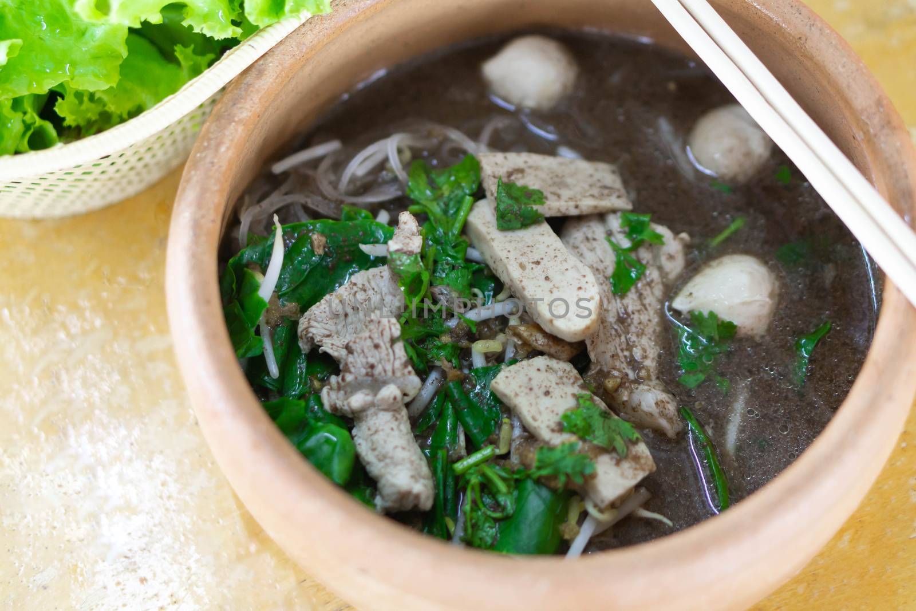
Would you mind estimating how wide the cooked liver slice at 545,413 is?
16 millimeters

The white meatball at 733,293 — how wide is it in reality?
24 millimeters

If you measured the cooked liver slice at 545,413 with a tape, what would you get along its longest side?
41 millimeters

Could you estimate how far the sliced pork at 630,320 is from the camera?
290 millimeters

